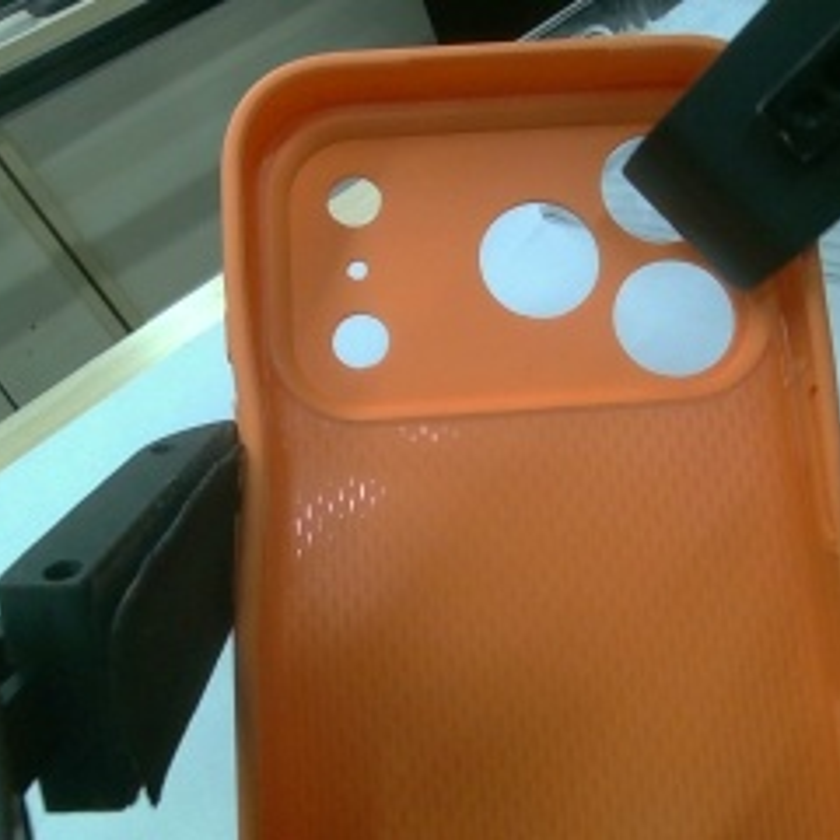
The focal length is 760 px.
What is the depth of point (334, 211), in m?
0.097
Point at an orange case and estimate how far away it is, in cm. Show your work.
Position in the image: (558, 656)
Edges: (245, 452), (837, 436)
Size in the image = √((837 - 245)² + (452 - 436)²) = 592 px
Real size ≈ 6.8 cm
Depth = focal length · real size / size in the image = 760 · 6.8 / 592 = 8.7 cm
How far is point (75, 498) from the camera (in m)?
0.311
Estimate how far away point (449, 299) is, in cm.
9.6
